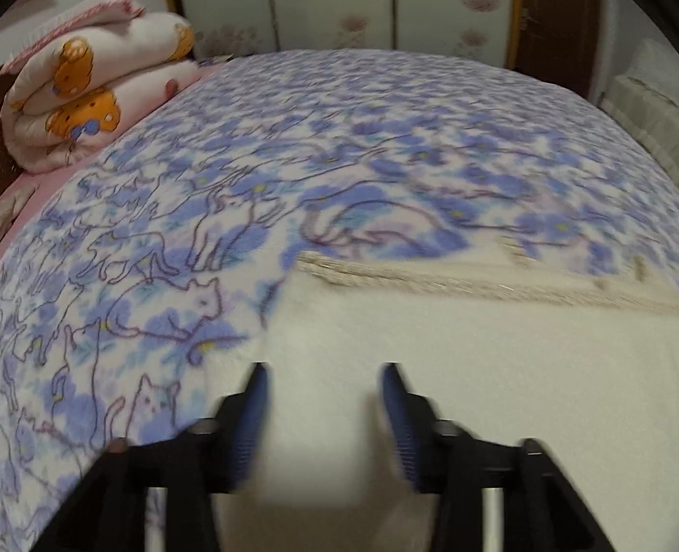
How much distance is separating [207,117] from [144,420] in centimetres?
49.9

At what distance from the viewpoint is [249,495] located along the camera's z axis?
10.4 centimetres

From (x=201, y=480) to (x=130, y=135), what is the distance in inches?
23.37

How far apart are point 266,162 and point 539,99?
2.604 feet

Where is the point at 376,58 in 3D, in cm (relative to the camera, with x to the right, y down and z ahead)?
(13.3, -70.7, 77.5)

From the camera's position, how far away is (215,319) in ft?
0.595

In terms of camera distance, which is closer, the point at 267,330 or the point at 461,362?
the point at 461,362

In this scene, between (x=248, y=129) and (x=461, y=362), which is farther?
(x=248, y=129)

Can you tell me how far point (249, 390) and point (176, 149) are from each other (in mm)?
405

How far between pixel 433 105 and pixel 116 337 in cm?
53.4

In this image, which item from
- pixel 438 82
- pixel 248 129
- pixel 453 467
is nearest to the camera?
pixel 453 467

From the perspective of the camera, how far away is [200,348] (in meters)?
0.168

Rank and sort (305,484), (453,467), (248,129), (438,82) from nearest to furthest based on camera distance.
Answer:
(453,467), (305,484), (248,129), (438,82)

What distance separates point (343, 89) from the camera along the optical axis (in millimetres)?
509

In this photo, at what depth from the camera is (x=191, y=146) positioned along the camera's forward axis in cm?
36.1

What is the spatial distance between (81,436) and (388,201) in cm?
30.6

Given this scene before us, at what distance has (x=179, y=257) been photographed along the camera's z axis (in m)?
0.221

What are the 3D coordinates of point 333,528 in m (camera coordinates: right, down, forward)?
(0.000, 0.113, 0.099)

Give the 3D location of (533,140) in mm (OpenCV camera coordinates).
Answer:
(304, -215, 356)

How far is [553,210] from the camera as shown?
0.803 feet

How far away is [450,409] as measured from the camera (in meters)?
0.130

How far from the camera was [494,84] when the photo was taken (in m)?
0.631

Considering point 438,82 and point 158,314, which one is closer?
point 158,314
